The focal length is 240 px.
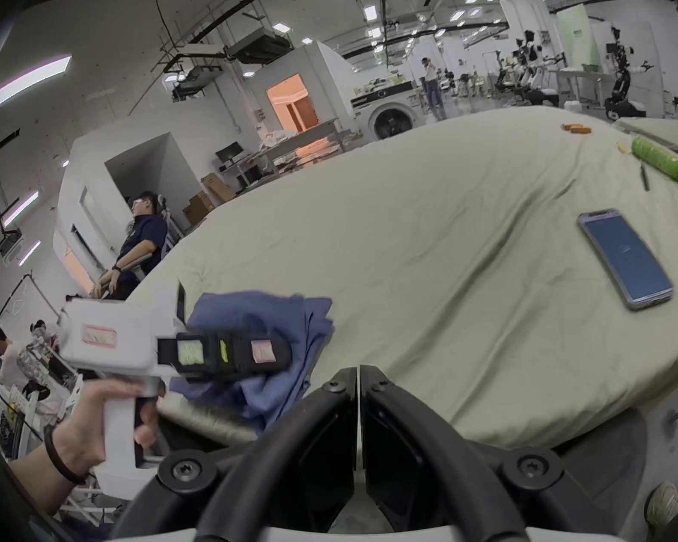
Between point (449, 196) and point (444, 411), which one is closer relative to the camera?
point (444, 411)

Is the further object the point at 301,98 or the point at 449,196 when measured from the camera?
the point at 301,98

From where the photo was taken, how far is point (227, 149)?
5394 mm

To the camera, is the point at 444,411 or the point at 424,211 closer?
the point at 444,411

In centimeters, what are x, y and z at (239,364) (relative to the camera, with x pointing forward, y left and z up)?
(19.9, 9.1, -8.4)

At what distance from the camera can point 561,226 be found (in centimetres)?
21.5

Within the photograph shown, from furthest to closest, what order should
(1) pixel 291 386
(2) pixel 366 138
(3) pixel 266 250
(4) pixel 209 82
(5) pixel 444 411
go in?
(4) pixel 209 82, (2) pixel 366 138, (3) pixel 266 250, (1) pixel 291 386, (5) pixel 444 411

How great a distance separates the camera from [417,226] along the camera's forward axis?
0.35 meters

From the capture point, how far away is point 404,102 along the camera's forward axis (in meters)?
1.74

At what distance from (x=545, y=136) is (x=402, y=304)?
63.7 cm

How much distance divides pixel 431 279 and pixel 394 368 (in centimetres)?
11.2

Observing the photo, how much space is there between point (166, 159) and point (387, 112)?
18.499 ft

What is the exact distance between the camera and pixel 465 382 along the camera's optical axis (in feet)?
0.54

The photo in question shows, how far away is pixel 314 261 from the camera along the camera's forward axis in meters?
0.40

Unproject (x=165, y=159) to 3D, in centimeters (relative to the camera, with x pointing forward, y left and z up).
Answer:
(466.2, 437.7, 267.6)

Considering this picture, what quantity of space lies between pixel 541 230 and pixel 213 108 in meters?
7.82

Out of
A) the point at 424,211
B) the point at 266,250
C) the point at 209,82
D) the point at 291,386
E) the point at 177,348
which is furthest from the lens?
the point at 209,82

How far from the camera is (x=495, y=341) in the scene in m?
0.17

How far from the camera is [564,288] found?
0.17 meters

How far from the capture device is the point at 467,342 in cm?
18.9

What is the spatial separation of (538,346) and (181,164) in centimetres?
657.0

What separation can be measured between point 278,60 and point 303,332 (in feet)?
26.02

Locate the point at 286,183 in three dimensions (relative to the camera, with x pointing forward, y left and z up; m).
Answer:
(1.011, 0.235, 0.382)
